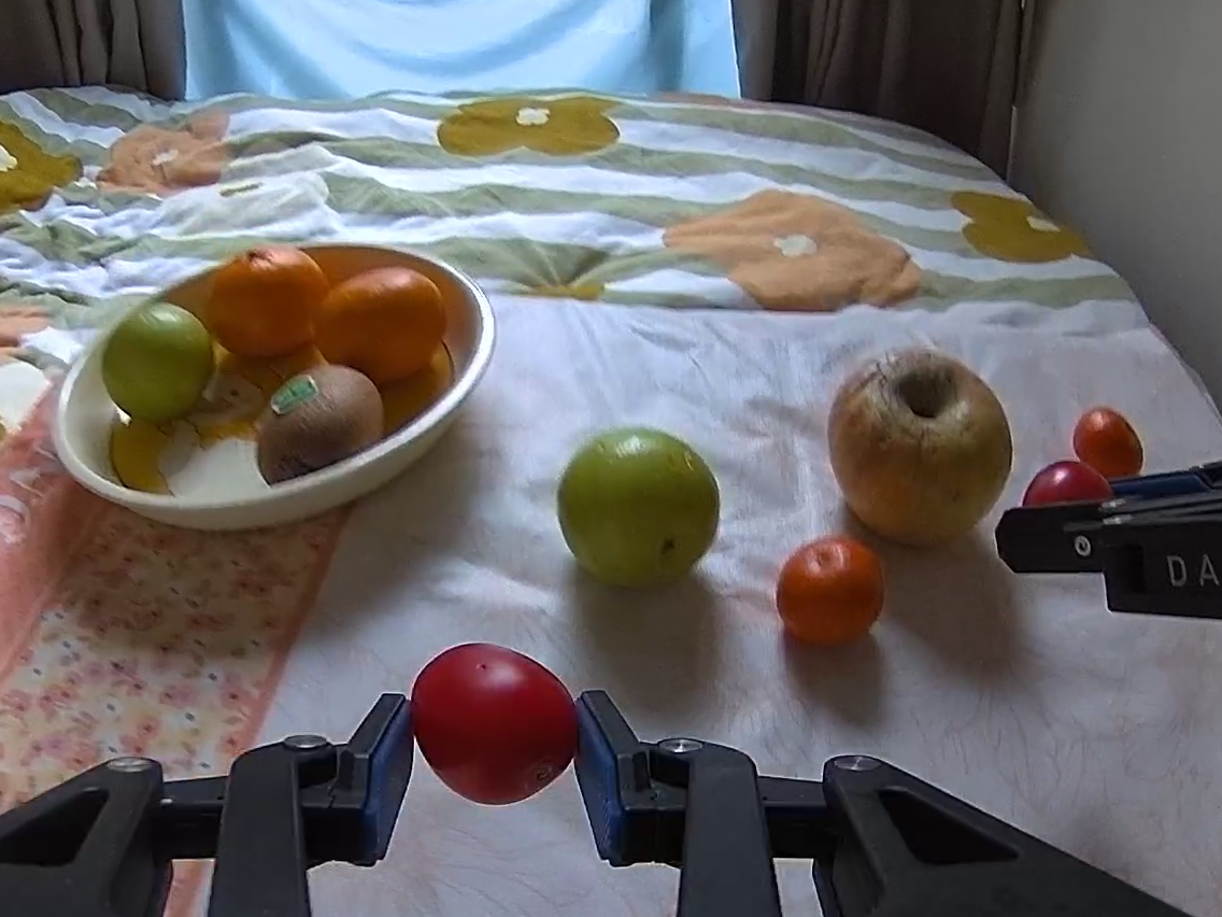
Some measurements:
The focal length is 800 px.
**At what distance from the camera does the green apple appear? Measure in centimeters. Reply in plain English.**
The green apple appears at a camera distance of 25.1 cm.

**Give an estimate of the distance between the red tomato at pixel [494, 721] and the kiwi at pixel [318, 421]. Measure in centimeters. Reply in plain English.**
The estimated distance from the kiwi to the red tomato is 17.7 cm.

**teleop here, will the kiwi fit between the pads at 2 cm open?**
No.

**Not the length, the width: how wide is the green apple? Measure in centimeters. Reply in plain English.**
The real width of the green apple is roughly 5.4 cm.

